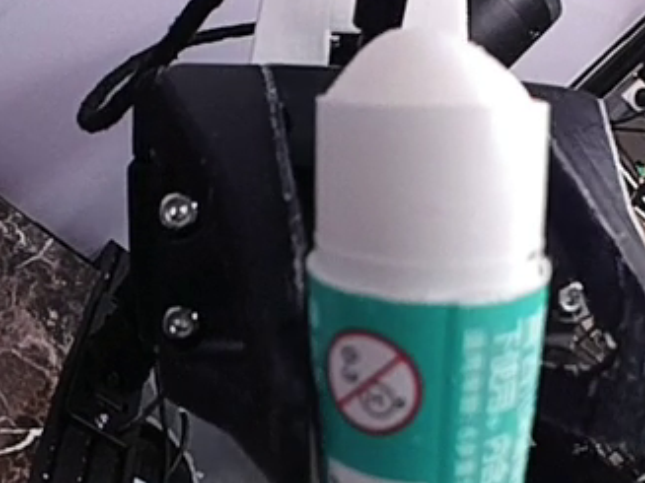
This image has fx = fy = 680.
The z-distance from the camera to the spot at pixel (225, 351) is 11.9 cm.
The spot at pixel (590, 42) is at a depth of 73.9 cm.
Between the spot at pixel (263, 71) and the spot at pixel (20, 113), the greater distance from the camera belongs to the spot at pixel (20, 113).
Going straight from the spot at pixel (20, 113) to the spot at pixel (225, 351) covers 70.3 cm.
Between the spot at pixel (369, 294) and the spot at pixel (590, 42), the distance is 79.0 cm.
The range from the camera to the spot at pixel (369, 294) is 5.5 cm.
